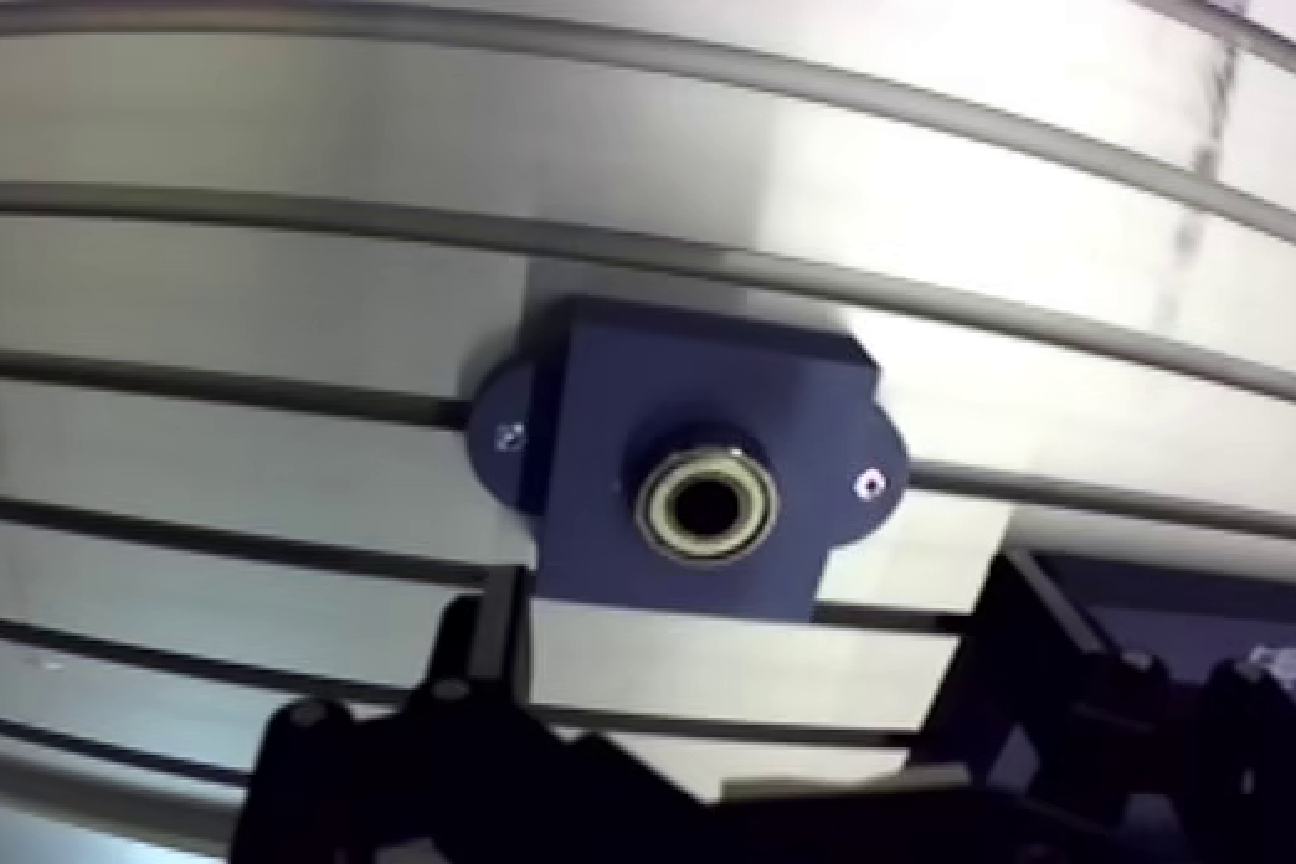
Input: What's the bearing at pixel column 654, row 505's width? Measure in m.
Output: 0.032 metres
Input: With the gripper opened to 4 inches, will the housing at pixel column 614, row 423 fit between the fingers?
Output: Yes
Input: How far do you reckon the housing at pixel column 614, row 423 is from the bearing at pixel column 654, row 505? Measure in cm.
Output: 2.1 centimetres
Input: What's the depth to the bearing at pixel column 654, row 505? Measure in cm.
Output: 22.5 centimetres
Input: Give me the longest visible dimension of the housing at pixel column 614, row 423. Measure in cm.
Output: 11.8 centimetres
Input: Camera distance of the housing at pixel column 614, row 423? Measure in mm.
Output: 226 millimetres
